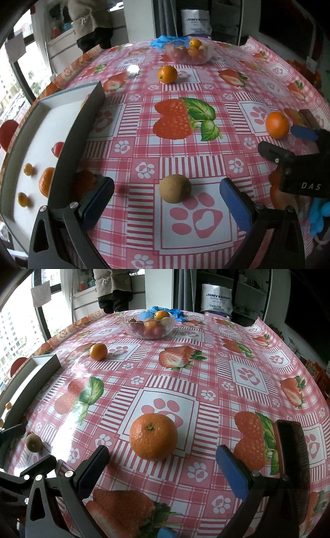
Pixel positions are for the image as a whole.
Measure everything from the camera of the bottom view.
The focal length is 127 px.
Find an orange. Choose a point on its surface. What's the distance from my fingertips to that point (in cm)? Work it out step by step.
Where the fingertips would meet: at (162, 445), depth ≈ 12.9 cm
Orange: at (153, 436), depth ≈ 8.9 cm
Ahead = object depth − fingertip depth = 8.9 − 12.9 = -4.0 cm
Right of the fingertips ≈ -0.7 cm
Down from the fingertips ≈ -1.8 cm
Distance = √(ahead² + right² + down²) = √((-4.0)² + (-0.7)² + (-1.8)²) = 4.4 cm
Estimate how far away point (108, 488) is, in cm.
9.0
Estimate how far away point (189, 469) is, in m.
0.10
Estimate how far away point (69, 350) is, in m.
0.26
